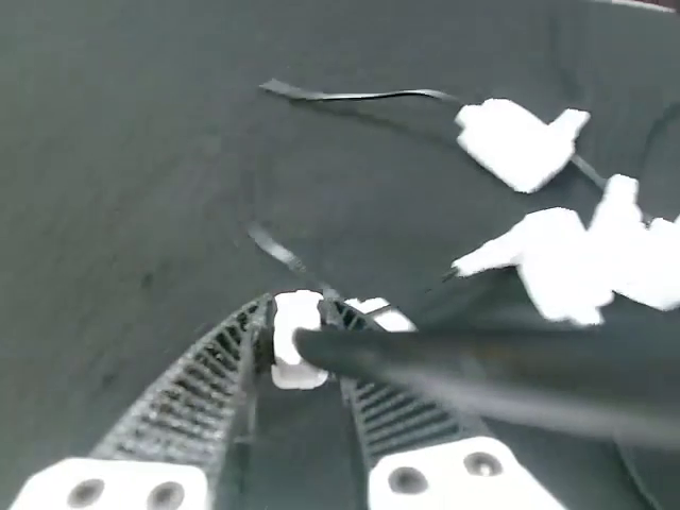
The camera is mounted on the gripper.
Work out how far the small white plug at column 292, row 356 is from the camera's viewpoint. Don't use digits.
One hundred seventeen millimetres.
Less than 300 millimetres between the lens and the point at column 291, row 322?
Yes.
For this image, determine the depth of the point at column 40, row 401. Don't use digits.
Two hundred twenty millimetres.
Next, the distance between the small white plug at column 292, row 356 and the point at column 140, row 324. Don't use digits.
One hundred forty-six millimetres.
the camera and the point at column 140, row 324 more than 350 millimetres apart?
No.
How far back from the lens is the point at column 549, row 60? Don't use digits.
Three hundred twenty millimetres.
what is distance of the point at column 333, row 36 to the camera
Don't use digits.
Three hundred thirty-eight millimetres.
